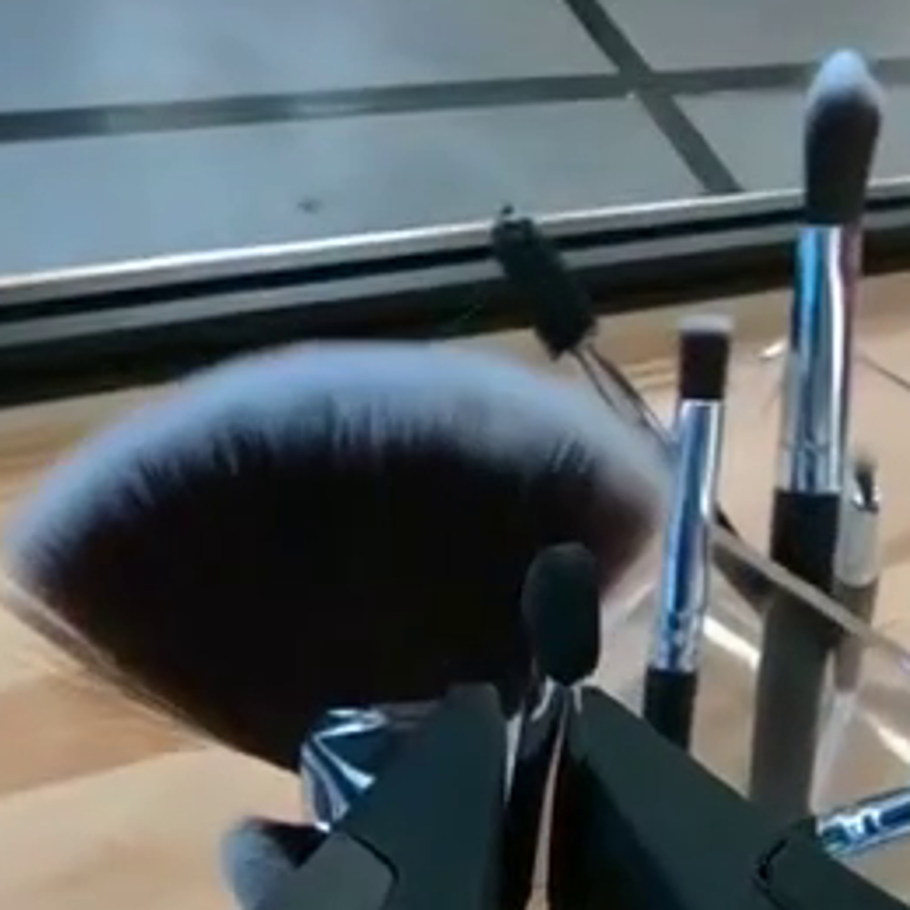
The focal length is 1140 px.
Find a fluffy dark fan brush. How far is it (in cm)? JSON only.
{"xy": [330, 544], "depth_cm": 11.8}
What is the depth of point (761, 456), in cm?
29.9
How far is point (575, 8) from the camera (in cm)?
202.8
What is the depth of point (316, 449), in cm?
11.7
